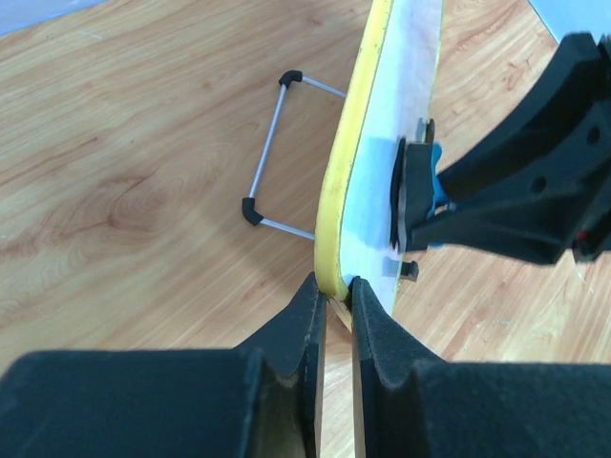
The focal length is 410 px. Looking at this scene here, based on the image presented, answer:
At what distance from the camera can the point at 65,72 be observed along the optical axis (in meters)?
0.325

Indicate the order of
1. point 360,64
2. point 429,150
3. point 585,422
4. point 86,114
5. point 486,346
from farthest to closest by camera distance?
point 486,346
point 86,114
point 429,150
point 360,64
point 585,422

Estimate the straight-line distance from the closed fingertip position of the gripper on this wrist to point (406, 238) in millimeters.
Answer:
102

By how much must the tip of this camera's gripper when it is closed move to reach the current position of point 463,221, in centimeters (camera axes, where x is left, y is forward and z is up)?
(-7.3, 6.8, 2.4)

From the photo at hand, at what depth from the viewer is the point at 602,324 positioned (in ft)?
1.635

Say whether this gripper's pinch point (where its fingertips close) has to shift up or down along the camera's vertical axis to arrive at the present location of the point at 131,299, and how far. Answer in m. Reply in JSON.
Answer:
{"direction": "down", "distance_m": 0.030}

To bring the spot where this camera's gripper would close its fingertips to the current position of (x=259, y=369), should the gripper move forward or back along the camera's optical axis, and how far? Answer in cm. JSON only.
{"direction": "back", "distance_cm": 11.2}

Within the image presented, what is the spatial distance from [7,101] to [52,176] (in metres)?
0.061

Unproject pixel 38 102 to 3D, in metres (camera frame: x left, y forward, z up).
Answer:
(0.191, 0.313, 0.091)

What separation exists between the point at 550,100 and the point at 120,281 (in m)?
0.290

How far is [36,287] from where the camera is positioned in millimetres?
283

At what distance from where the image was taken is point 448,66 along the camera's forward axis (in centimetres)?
50.2

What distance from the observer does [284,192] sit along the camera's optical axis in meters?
0.370

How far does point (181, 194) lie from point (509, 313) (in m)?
0.362

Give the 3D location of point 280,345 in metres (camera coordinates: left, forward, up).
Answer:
(0.005, 0.082, -0.023)

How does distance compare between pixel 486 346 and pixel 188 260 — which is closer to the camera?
pixel 188 260

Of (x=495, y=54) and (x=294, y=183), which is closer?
(x=294, y=183)

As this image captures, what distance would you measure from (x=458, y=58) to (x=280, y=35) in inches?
9.67

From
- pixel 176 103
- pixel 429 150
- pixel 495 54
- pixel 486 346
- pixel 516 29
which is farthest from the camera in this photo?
pixel 516 29

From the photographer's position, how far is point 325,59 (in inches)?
16.82

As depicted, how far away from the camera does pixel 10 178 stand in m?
0.294

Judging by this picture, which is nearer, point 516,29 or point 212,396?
point 212,396

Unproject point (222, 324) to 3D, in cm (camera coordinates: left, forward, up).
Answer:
(6.3, 32.3, -7.4)

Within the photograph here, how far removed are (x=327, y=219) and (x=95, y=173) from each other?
0.266m

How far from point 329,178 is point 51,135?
28.3 centimetres

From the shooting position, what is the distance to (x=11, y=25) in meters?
0.316

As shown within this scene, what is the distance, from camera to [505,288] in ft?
1.466
